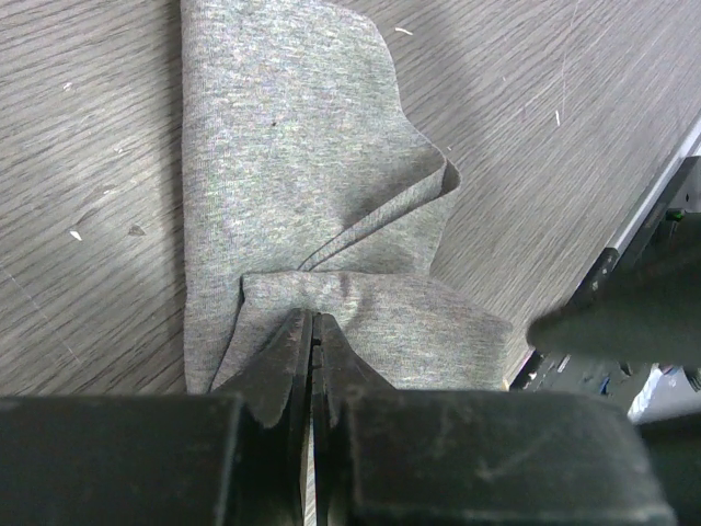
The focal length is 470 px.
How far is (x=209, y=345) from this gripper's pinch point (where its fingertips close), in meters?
0.032

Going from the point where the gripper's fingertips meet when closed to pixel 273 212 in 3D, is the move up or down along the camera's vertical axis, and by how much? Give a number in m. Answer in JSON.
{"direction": "up", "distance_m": 0.035}

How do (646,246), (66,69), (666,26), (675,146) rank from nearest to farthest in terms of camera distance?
(66,69) < (646,246) < (666,26) < (675,146)

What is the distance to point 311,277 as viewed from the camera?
150 mm

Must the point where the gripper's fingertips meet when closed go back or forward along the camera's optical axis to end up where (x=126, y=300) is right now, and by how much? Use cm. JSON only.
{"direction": "back", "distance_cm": 2.6}

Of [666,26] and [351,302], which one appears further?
[666,26]

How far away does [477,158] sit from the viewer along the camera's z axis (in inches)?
8.76

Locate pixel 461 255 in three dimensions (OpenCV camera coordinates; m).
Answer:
(0.050, -0.003, 0.218)

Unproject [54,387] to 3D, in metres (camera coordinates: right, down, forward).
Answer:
(-0.074, 0.031, 0.112)

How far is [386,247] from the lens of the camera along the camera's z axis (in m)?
0.171

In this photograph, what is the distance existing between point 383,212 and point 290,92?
0.052m

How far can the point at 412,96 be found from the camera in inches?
7.59

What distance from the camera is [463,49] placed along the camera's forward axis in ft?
0.702

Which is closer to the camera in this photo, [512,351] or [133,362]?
[133,362]

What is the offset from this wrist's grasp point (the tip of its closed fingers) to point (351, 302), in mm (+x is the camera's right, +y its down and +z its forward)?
(13, -6, 5)

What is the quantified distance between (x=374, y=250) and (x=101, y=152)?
3.60 inches

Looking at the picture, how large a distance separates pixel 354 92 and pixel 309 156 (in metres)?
0.031

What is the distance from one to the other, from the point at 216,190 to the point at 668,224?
345 mm

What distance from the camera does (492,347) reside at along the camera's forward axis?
6.26 inches

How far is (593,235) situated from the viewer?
0.303 meters

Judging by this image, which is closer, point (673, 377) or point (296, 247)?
point (296, 247)

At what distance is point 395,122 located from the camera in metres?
0.182

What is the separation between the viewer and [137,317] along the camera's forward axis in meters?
0.125

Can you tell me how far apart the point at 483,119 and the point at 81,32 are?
0.559 ft

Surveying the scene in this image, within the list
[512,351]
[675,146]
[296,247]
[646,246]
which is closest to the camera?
[296,247]

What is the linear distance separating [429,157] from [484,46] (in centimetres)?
7.2

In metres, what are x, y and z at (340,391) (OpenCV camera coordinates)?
(-0.002, 0.023, 0.083)
